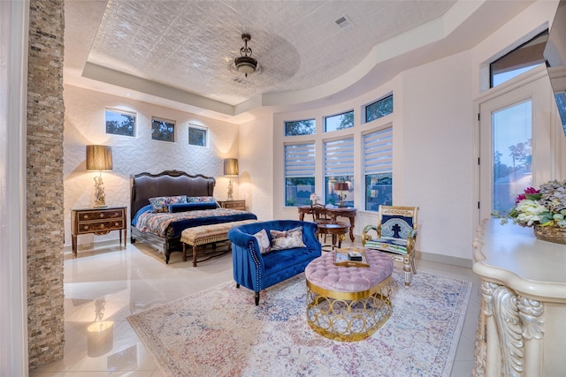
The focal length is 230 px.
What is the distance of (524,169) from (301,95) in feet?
14.7

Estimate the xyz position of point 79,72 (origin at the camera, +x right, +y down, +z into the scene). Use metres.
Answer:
(-3.75, -2.13, 4.18)

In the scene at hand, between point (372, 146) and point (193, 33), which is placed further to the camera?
point (372, 146)

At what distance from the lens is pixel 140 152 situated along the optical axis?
18.1 ft

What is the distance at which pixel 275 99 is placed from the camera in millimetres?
6062

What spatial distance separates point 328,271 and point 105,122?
18.8 ft

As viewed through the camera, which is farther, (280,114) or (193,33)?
(280,114)

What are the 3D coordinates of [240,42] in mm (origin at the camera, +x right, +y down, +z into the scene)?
(-706, -2453, 3820)

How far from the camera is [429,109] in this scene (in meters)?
3.91

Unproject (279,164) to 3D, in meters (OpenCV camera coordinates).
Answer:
(-0.12, -0.71, 6.74)

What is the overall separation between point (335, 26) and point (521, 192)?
3.40 meters

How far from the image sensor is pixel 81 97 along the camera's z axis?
4.74 meters

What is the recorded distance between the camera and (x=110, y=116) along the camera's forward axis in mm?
5172

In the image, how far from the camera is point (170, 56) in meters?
4.23

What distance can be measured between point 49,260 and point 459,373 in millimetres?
3119

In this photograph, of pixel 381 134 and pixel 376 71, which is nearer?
pixel 376 71

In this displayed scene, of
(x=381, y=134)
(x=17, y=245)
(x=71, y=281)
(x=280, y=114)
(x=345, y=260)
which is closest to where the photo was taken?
(x=17, y=245)

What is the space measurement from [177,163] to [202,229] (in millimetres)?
3079

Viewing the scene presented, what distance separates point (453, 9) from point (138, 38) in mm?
4667

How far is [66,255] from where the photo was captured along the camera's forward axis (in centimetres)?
432

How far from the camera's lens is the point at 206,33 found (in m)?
3.56

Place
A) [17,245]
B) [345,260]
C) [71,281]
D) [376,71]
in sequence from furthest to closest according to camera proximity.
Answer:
[376,71]
[71,281]
[345,260]
[17,245]

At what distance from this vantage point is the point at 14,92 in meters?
1.35
